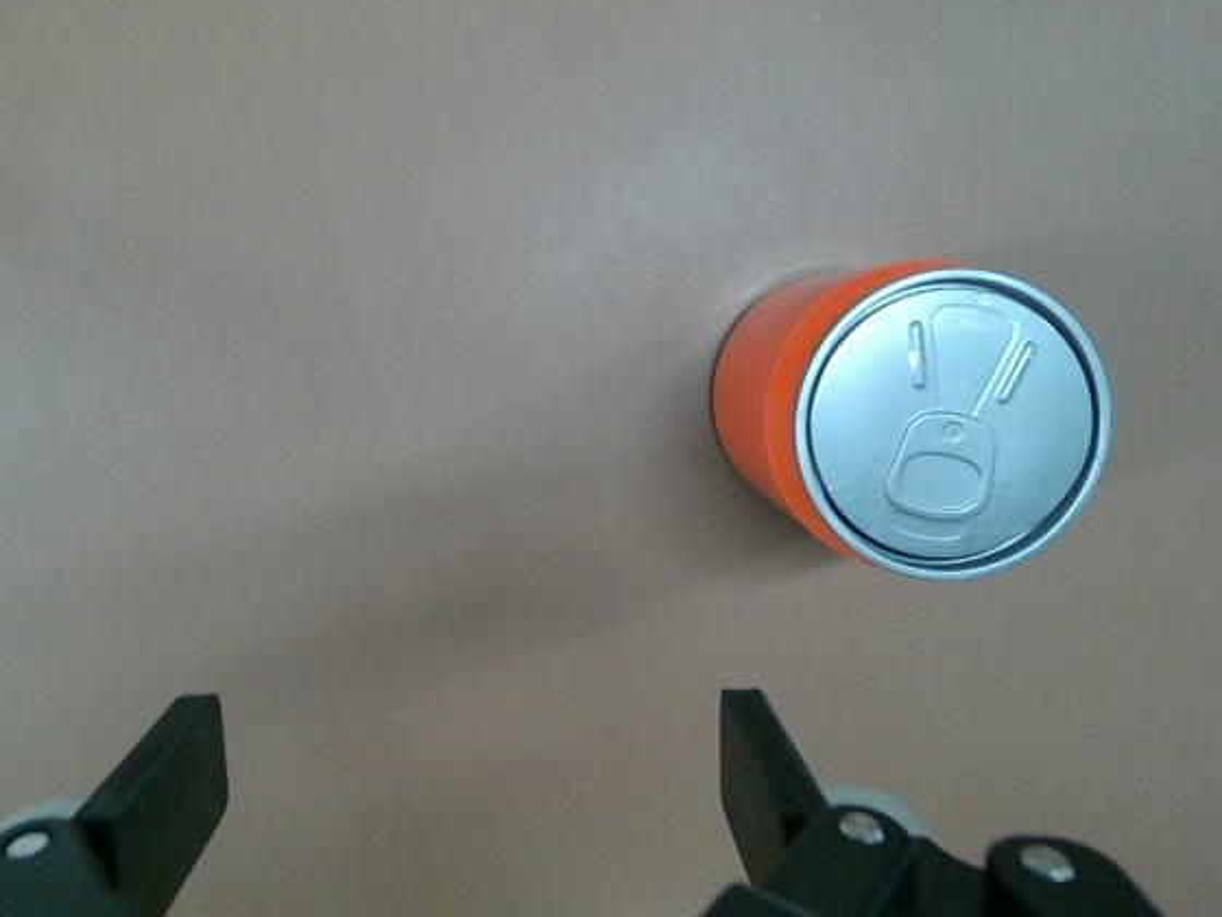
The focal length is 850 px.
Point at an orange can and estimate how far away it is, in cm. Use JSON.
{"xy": [913, 405], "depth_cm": 45.1}
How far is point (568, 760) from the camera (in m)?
0.69
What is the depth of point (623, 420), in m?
0.66
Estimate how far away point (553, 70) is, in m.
0.64
